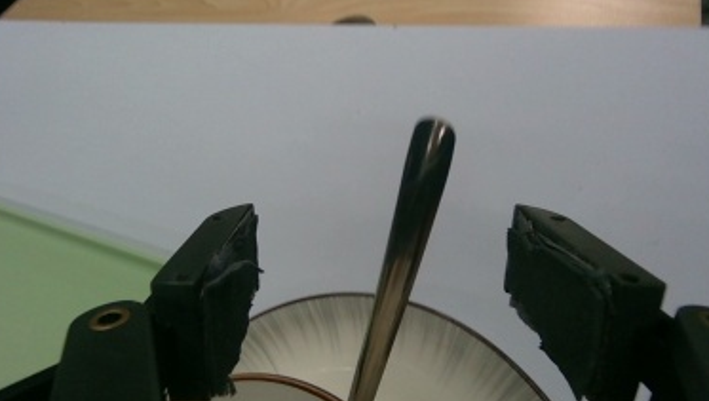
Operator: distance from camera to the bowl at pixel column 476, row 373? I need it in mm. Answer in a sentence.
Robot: From where the picture was taken, the bowl at pixel column 476, row 373 is about 152 millimeters away.
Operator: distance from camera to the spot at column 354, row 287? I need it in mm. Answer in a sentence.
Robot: From where the picture was taken, the spot at column 354, row 287 is about 218 millimeters away.
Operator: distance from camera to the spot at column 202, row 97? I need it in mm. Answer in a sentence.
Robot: From where the picture was taken, the spot at column 202, row 97 is about 331 millimeters away.
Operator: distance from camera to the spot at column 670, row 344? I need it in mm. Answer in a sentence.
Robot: From where the picture was taken, the spot at column 670, row 344 is about 64 millimeters away.
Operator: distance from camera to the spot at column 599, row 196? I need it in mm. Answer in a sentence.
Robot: From where the picture was taken, the spot at column 599, row 196 is about 216 millimeters away.
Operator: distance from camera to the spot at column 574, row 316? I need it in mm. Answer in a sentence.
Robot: From where the picture was taken, the spot at column 574, row 316 is about 77 millimeters away.
